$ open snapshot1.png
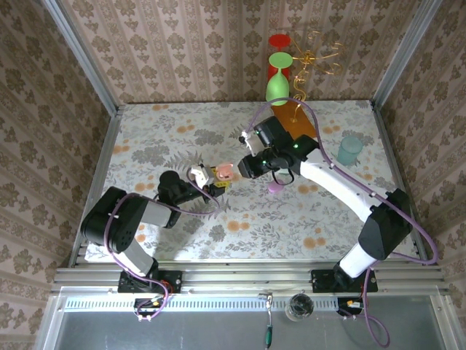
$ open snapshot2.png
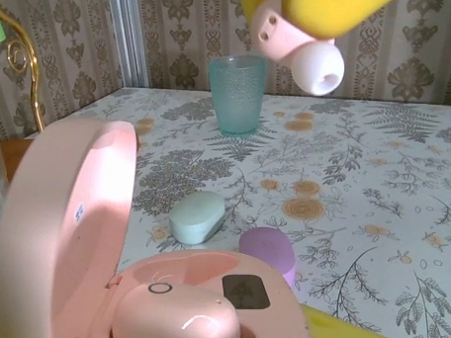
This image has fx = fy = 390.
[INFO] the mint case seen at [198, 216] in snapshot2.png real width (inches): 2.3
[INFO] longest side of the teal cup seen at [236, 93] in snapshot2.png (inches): 4.4
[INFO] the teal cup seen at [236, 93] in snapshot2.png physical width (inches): 2.7
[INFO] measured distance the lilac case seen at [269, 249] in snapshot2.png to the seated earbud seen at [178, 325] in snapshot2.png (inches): 9.5
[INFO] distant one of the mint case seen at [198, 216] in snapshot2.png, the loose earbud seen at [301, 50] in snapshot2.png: mint case
